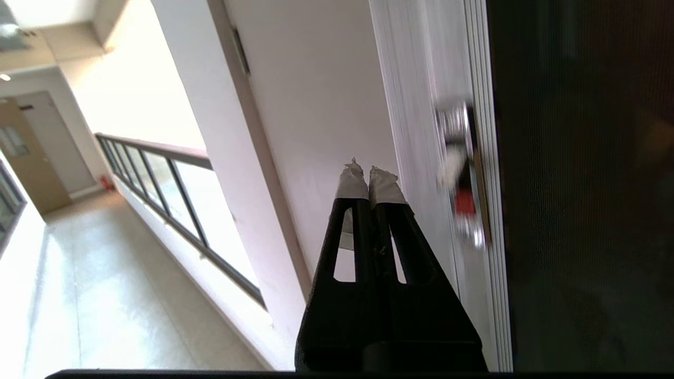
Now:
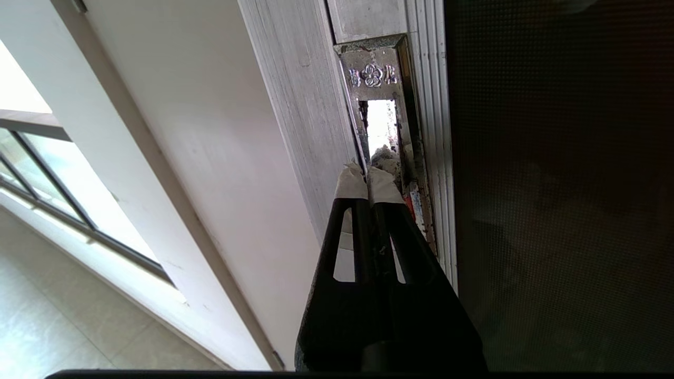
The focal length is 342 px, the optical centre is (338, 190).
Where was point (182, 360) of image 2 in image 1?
out of view
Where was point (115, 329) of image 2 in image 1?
[205, 340]
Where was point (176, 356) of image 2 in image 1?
hidden
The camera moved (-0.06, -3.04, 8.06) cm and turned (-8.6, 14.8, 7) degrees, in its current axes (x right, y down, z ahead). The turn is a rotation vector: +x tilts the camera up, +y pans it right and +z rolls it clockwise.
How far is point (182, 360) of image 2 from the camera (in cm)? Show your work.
In image 1: out of view, so can't triangulate
Depth ≈ 172.9 cm
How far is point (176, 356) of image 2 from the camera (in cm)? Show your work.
In image 1: hidden, so can't triangulate
Depth ≈ 175.6 cm
